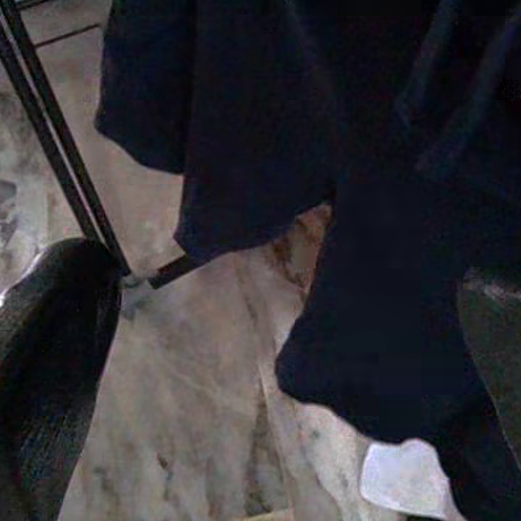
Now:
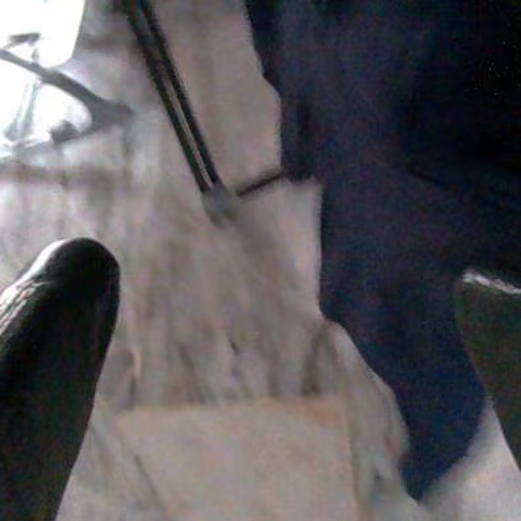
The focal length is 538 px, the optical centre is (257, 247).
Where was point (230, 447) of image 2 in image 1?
out of view
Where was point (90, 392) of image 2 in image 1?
on the gripper
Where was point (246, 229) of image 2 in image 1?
[161, 320]
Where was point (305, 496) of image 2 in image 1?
out of view
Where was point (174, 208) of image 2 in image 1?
hidden
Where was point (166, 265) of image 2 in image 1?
hidden
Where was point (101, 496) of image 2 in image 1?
out of view
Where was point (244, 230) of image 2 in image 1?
[159, 322]
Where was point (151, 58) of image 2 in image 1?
[50, 142]
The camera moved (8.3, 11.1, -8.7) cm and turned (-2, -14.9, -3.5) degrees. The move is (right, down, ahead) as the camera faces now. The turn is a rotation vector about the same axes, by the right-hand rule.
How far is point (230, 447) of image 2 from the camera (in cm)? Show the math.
In image 1: out of view, so can't triangulate
Depth by eye ≈ 74.6 cm
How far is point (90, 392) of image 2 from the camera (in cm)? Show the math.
In image 1: it moves with the camera, so can't triangulate
Depth by eye ≈ 8.8 cm
